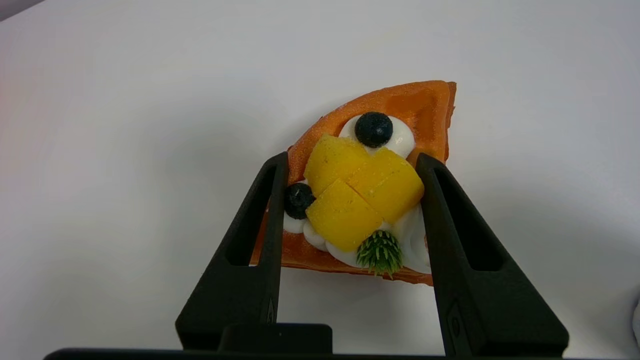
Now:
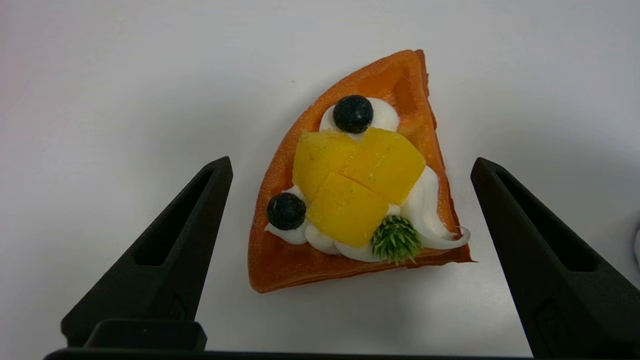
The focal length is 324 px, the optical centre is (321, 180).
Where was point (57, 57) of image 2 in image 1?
[43, 87]
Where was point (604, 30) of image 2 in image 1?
[614, 77]
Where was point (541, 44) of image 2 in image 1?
[551, 90]
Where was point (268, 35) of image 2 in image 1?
[267, 70]
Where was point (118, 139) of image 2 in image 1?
[107, 177]
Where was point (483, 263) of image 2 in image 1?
hidden
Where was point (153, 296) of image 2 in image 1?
on the gripper
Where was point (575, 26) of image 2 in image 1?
[584, 72]
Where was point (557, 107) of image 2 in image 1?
[567, 157]
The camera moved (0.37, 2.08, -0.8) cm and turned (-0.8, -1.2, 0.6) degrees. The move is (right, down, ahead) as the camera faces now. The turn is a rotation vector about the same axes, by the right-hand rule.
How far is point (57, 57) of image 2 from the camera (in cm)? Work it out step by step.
In image 1: (43, 87)
Lens distortion: small
Without the rotation = (43, 87) rotated by (0.8, 1.2, -0.6) degrees = (53, 87)
Disparity in y = 87 - 57 = 30 px
Pixels from centre = 87 - 180 = -93 px
Depth = (focal length * move down - pixels from centre * move ahead) / disparity = (324 * 2.08 - (-93) * (-0.8)) / 30 = (673.92 - 74.4) / 30 = 599.52 / 30 = 20.0 cm
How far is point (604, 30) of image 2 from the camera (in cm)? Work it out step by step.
In image 1: (614, 77)
Lens distortion: small
Without the rotation = (614, 77) rotated by (0.8, 1.2, -0.6) degrees = (627, 67)
Disparity in y = 67 - 30 = 37 px
Pixels from centre = 67 - 180 = -113 px
Depth = (focal length * move down - pixels from centre * move ahead) / disparity = (324 * 2.08 - (-113) * (-0.8)) / 37 = (673.92 - 90.4) / 37 = 583.52 / 37 = 15.8 cm
